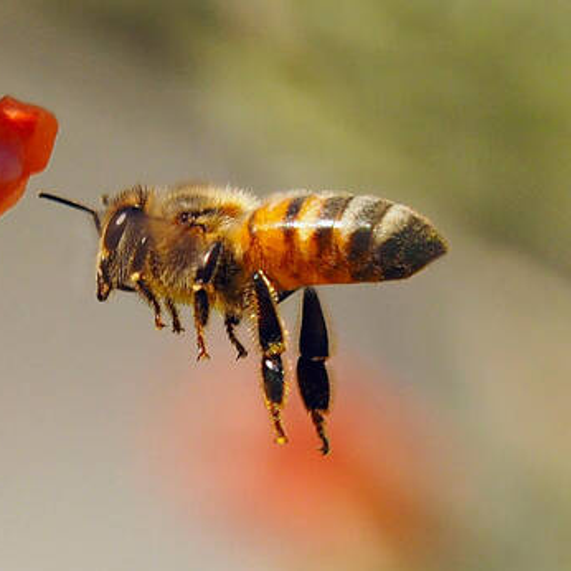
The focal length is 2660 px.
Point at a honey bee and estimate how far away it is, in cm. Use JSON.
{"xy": [254, 268], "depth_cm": 11.1}
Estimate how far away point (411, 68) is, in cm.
16.2
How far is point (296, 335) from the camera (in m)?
0.11
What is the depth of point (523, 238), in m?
0.16
